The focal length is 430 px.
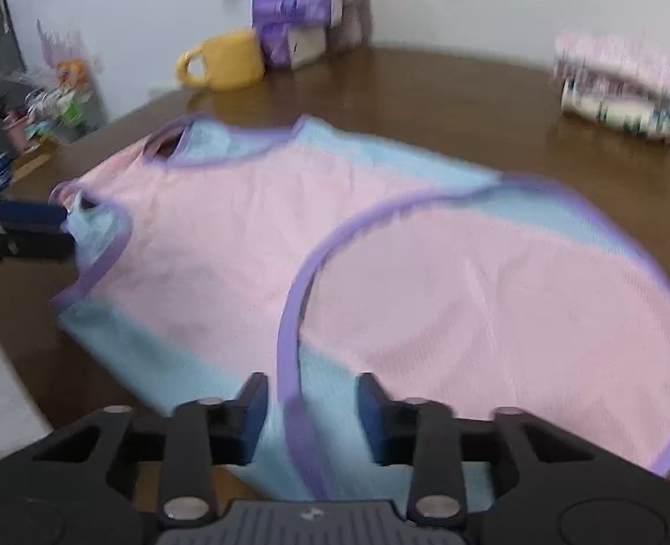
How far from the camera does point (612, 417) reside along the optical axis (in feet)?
0.560

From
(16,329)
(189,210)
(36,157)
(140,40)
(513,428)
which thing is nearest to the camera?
(513,428)

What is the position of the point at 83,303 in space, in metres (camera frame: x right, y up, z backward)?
(-0.181, -0.022, -0.273)

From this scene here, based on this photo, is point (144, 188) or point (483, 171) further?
point (144, 188)

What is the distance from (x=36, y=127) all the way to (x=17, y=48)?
3.484 feet

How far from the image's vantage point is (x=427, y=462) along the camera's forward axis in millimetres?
69

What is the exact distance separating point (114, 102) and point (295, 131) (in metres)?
1.591

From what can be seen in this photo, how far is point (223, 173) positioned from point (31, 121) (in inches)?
79.28

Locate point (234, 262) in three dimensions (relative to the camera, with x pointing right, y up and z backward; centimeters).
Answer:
(-6.9, 0.7, -28.9)

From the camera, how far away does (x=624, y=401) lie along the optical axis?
176 millimetres

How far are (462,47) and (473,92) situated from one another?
269 millimetres

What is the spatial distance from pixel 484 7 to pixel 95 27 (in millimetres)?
1526

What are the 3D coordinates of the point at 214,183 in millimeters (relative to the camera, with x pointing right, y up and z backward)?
(-110, 82, -379)

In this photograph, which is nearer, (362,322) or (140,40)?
(362,322)

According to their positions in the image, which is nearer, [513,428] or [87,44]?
[513,428]

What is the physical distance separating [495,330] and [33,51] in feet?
9.309

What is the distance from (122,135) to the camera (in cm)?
55.0

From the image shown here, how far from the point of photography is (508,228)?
28.7 cm

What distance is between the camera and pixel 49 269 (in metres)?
0.321

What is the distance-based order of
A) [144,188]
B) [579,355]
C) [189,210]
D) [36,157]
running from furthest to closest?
[36,157] > [144,188] > [189,210] > [579,355]

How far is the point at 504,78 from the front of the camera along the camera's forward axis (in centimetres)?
55.6

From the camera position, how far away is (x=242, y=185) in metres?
0.368

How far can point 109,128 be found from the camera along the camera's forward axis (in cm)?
59.3
